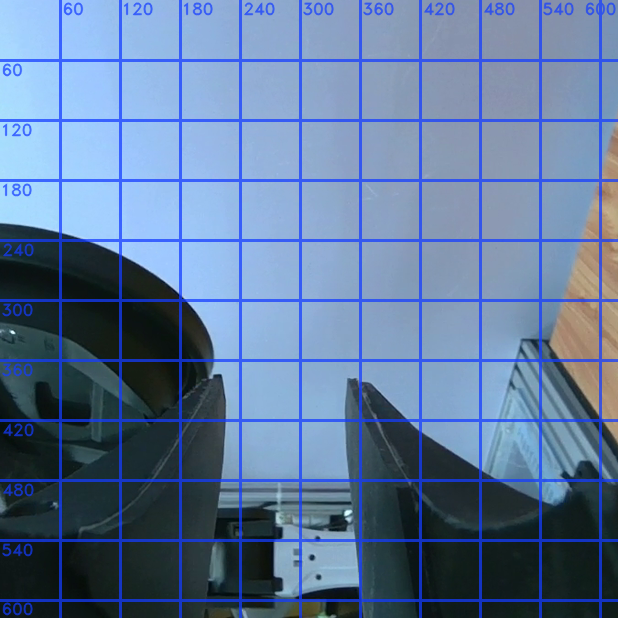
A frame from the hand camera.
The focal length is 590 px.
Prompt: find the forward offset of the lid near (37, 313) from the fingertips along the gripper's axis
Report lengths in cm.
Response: 1.2 cm.

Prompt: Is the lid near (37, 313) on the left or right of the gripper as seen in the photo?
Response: Left.

